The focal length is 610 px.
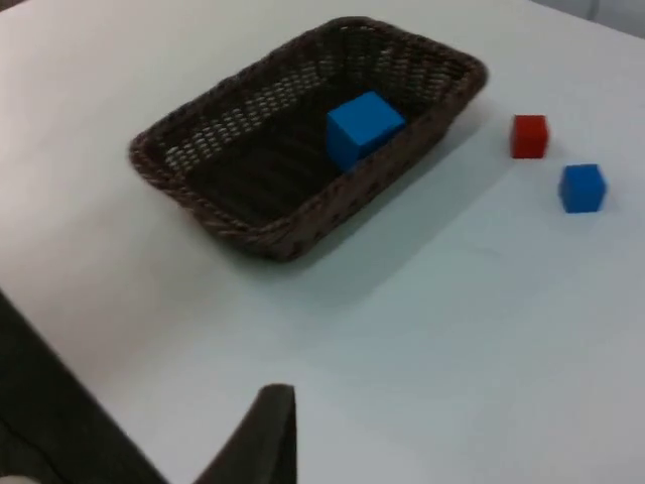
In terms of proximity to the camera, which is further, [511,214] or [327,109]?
[327,109]

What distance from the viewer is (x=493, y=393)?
0.422 meters

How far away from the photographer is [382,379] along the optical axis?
1.422ft

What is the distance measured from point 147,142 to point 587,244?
375mm

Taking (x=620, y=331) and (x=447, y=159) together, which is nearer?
(x=620, y=331)

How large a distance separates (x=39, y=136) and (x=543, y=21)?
22.91 inches

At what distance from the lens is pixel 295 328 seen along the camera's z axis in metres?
0.467

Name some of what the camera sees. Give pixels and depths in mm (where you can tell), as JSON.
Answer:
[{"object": "basket", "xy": [252, 227]}, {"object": "block", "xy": [365, 127], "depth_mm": 520}]

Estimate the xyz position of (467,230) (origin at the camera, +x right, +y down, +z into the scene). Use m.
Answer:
(0.124, -0.025, 0.522)

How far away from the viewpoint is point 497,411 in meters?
0.413

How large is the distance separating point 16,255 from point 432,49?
420 millimetres

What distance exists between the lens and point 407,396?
0.424 meters

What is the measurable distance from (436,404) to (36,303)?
324 millimetres

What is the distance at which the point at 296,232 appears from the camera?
45.9 centimetres

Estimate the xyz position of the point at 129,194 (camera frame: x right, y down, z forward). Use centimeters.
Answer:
(-18.0, -6.1, 57.8)

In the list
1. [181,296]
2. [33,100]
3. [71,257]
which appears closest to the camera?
[181,296]

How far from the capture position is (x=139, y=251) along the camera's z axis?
52.8cm

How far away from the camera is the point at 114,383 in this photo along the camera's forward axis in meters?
0.444
